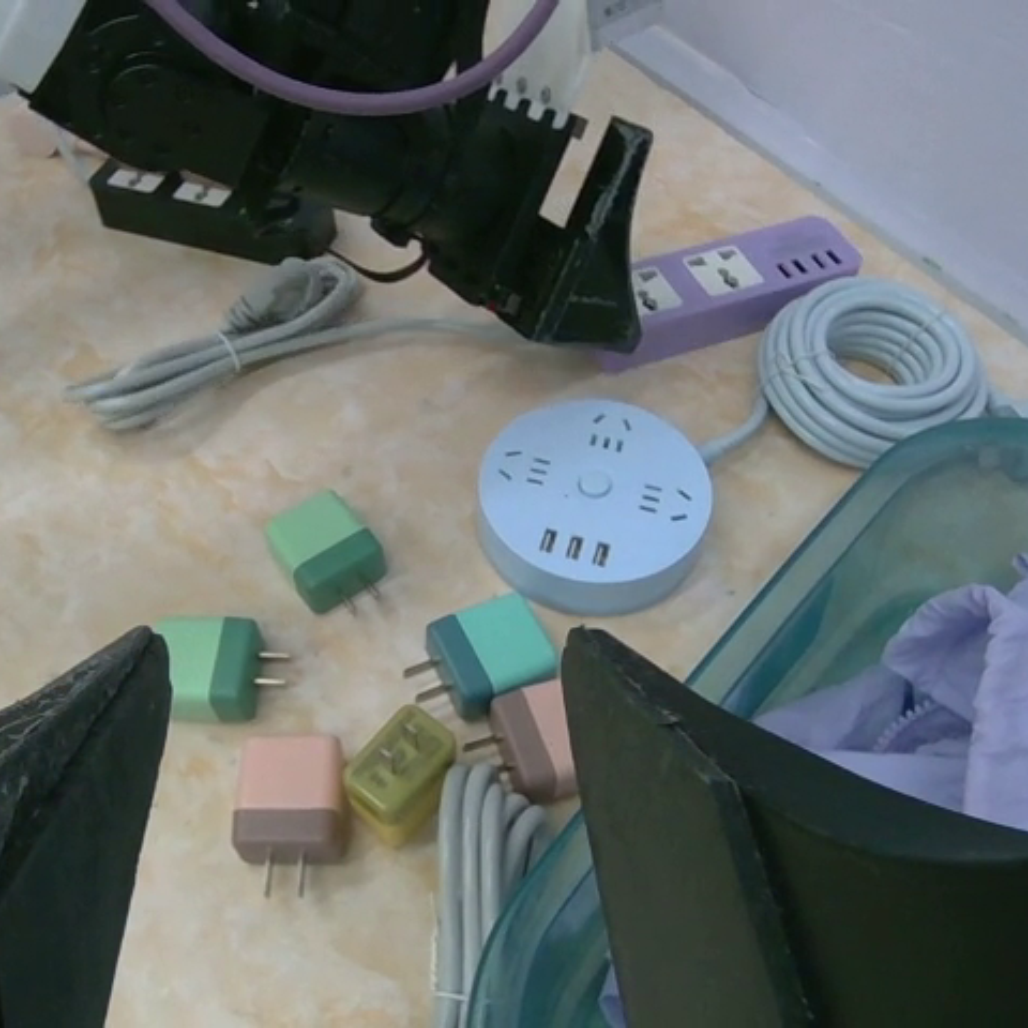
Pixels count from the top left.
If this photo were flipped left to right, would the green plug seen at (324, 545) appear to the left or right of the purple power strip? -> Right
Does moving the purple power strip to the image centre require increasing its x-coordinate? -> No
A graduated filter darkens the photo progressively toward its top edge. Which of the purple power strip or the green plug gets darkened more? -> The purple power strip
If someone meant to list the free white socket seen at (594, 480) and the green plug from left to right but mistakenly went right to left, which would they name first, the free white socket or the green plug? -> The free white socket
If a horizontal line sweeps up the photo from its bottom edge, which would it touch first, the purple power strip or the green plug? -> The green plug
